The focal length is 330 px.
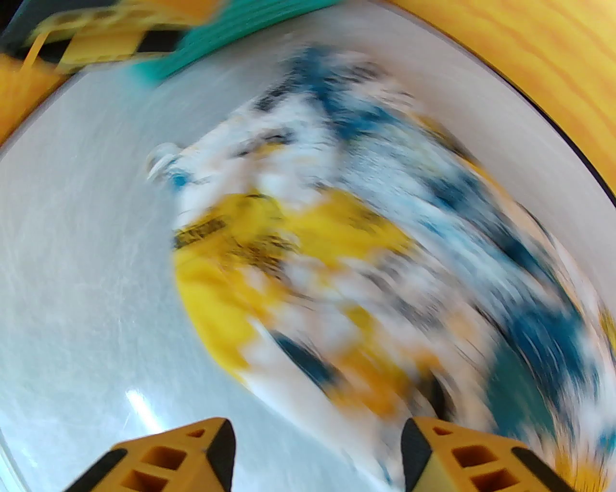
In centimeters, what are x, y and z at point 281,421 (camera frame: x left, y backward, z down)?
(1.7, -18.4, 10.0)

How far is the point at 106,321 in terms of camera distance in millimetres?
200

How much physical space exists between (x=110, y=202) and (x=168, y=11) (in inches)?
8.20

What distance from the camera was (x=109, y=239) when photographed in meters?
0.22

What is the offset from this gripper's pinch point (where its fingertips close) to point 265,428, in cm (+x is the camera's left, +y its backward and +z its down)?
(3.0, -9.2, 5.6)

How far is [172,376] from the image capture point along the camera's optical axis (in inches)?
7.49

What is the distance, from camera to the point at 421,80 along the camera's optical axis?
28.6cm

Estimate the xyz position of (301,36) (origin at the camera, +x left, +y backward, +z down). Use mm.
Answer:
(8, -305, -262)

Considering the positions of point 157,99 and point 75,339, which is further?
point 157,99

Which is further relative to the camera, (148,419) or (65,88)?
(65,88)

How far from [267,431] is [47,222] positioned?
27.0cm

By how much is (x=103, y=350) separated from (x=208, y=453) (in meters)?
0.18

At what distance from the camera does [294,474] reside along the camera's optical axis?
172 millimetres

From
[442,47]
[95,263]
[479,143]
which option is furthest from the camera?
[442,47]

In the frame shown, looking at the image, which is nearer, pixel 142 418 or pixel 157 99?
pixel 142 418

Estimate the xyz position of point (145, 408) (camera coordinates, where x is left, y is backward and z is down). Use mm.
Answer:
(112, -182, 100)

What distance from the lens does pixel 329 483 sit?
0.558 feet

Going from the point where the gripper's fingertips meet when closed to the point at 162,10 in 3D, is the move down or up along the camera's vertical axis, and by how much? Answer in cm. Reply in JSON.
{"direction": "up", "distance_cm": 12.4}

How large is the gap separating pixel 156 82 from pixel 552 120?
0.46m

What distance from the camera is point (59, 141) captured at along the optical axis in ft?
0.84

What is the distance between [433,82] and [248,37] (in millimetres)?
219

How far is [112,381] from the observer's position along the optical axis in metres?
0.19

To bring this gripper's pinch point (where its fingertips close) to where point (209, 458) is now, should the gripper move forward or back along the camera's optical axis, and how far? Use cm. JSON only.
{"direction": "back", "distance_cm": 2.4}

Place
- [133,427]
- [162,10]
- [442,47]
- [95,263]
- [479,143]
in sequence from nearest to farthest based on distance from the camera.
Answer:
[162,10] < [133,427] < [95,263] < [479,143] < [442,47]

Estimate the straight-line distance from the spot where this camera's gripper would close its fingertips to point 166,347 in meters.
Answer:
0.14

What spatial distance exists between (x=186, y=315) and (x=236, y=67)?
0.829ft

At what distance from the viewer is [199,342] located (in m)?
0.20
